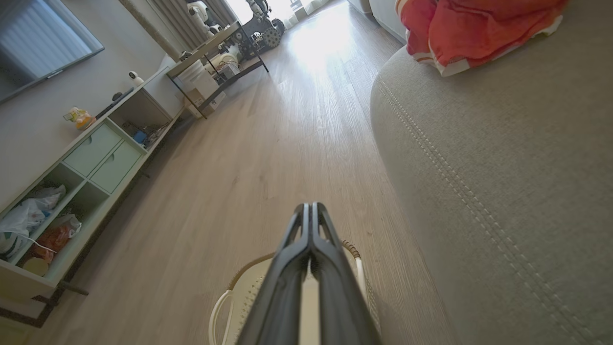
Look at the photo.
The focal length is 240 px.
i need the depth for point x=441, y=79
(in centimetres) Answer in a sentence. Point x=441, y=79 appears at a camera distance of 29.9cm.
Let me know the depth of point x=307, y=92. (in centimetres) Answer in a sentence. The camera is separated from point x=307, y=92 by 146.8cm.
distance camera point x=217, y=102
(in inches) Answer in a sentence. From where the picture was taken, point x=217, y=102 is about 96.5in away.
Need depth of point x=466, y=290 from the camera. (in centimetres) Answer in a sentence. From the viewpoint of this photo, point x=466, y=290 is 21.9cm away.
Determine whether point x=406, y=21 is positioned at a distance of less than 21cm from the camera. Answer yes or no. no
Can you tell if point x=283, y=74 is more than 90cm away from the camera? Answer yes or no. yes
